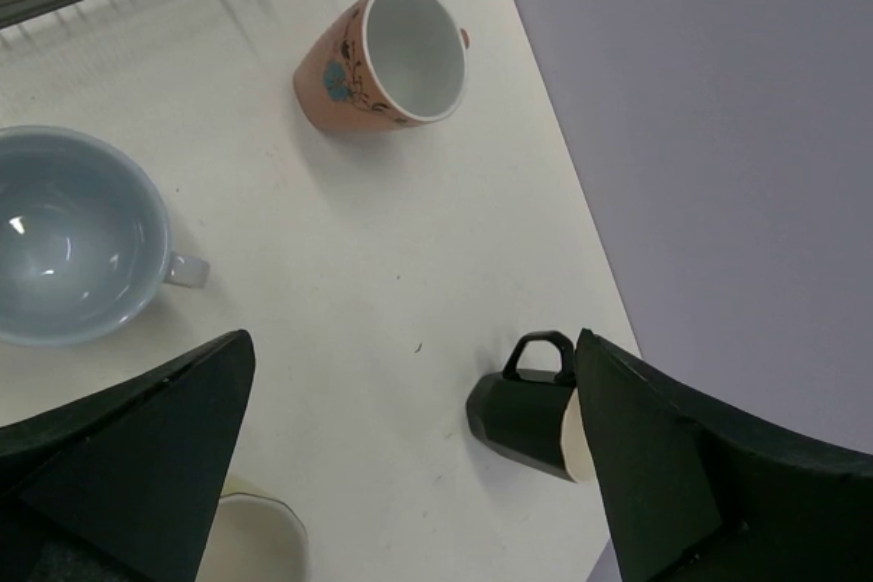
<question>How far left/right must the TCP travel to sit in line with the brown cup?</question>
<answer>Maybe 2.4 cm to the left.</answer>
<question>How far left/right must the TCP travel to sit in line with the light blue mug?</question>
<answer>Maybe 17.8 cm to the left.</answer>
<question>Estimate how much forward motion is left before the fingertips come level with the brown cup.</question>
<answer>Around 26.6 cm to go.</answer>
